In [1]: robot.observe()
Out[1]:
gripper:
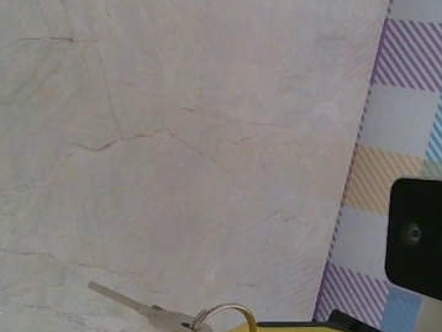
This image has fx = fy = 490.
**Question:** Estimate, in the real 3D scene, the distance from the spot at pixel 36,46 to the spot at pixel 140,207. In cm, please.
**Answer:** 10.9

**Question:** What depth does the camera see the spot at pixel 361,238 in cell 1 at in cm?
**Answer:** 68.9

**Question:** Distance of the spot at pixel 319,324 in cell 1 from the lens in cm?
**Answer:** 17.2

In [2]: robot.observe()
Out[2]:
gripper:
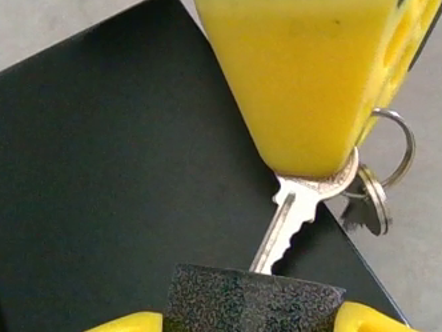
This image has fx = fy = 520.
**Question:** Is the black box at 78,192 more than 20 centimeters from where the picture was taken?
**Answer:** No.

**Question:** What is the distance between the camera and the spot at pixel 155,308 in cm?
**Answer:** 10.9

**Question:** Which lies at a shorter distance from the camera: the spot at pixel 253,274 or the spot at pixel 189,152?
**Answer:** spot at pixel 253,274

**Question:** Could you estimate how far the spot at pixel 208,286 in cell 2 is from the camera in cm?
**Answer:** 8.8

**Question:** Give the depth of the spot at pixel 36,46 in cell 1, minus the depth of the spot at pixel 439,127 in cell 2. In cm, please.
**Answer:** -12.2

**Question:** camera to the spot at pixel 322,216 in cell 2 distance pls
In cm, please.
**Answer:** 10.7

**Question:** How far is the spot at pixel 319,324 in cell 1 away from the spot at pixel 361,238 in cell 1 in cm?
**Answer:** 54.4

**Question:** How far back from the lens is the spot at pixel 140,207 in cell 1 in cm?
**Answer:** 26.5

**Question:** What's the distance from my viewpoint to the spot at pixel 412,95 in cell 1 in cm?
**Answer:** 65.6

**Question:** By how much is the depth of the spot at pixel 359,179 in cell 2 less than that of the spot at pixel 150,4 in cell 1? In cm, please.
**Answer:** 12.9

